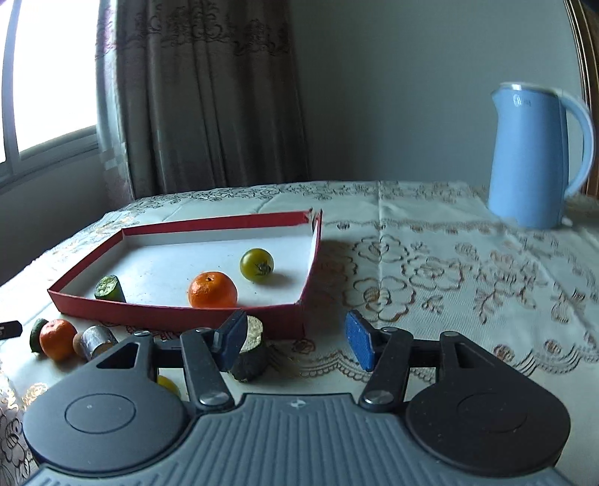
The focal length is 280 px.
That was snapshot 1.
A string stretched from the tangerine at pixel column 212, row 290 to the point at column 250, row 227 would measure 159 mm.
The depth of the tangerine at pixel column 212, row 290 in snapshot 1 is 227 mm.
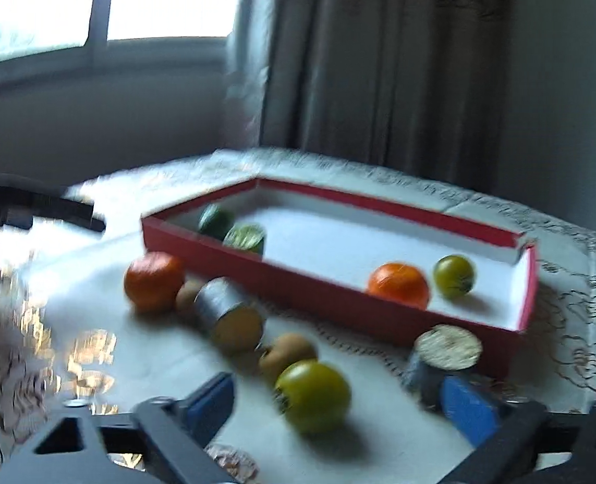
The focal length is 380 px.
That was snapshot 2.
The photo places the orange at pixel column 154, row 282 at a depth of 245 mm.
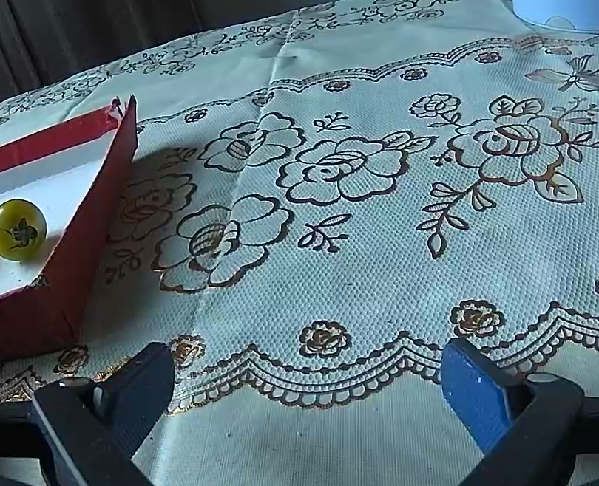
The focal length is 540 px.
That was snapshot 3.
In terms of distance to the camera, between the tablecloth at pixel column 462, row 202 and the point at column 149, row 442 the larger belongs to the tablecloth at pixel column 462, row 202.
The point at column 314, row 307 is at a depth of 202 mm.
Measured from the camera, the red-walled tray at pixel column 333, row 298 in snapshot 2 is 240 mm away.
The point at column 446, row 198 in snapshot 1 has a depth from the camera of 467 mm.
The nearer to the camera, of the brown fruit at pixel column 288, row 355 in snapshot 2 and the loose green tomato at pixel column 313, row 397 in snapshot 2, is the loose green tomato.
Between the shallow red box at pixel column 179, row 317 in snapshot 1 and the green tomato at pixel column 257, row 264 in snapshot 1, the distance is 93 mm.
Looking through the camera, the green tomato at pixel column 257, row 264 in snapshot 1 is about 271 mm away.
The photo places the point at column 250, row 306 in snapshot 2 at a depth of 217 mm.
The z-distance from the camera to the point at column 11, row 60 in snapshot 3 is 895 mm.
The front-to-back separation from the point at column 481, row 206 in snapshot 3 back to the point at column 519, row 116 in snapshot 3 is 51 mm.
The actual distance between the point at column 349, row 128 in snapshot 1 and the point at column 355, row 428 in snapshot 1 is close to 1254 mm.
